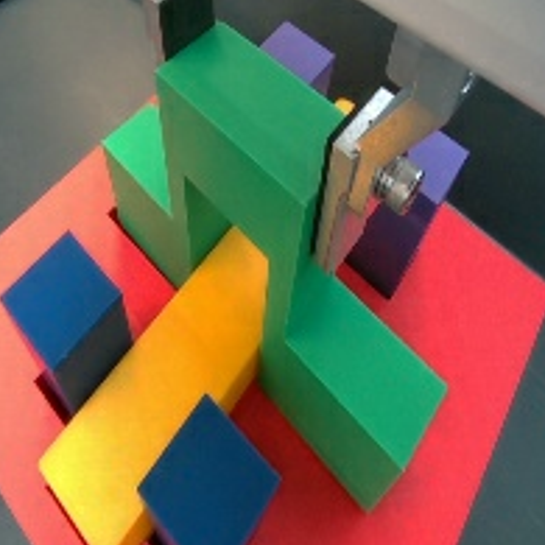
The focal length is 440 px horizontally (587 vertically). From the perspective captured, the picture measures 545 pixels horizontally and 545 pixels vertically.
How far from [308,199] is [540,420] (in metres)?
0.228

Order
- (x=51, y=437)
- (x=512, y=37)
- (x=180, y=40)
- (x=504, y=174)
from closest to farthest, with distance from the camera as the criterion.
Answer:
(x=512, y=37)
(x=180, y=40)
(x=51, y=437)
(x=504, y=174)

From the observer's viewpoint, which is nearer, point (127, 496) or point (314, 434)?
point (127, 496)

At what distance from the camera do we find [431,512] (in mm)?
187

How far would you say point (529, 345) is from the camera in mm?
225

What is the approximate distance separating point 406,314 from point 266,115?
0.125 m

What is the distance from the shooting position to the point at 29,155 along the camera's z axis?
300 millimetres

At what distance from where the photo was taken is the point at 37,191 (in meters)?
0.289

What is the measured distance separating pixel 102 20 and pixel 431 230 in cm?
30.6

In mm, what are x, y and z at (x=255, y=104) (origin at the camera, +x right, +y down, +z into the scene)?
(-5, -39, 134)

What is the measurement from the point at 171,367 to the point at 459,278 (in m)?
0.156

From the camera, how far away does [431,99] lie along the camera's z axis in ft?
0.306

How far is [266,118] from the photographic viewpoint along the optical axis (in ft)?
0.430

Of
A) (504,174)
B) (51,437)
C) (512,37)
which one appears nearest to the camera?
(512,37)

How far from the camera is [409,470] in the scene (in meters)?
0.193

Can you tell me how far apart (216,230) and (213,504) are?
0.322 ft

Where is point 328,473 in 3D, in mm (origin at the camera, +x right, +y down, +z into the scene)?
(23, 63, 187)

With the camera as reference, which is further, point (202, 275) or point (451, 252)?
point (451, 252)

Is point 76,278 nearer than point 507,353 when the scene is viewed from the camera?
Yes

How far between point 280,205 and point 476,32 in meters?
0.064

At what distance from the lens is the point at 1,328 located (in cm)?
19.2

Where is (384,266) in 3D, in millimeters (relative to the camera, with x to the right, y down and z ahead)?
(54, -2, 217)

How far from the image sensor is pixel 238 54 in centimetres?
14.4
